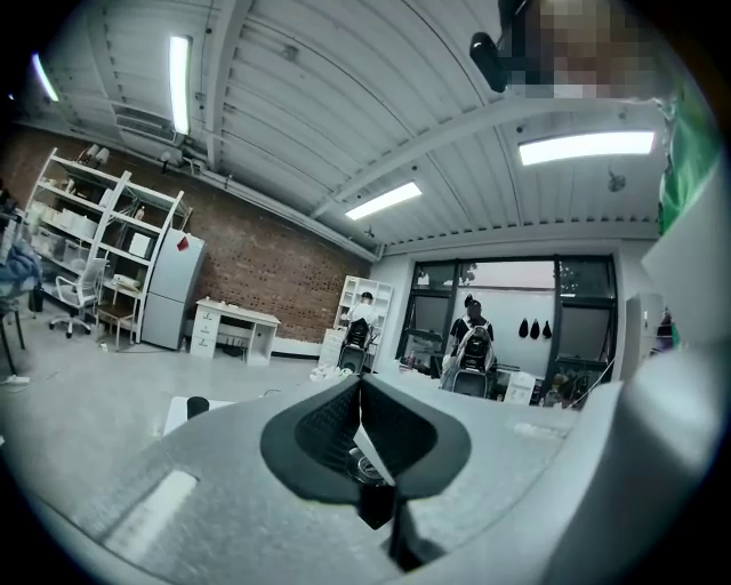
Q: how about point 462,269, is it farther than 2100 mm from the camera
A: yep
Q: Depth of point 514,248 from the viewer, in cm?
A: 221.2 cm
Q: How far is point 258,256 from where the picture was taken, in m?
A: 2.786 m
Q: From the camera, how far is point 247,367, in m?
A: 2.168 m
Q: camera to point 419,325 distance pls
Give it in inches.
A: 137.8 in
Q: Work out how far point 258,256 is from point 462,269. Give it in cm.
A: 382.4 cm
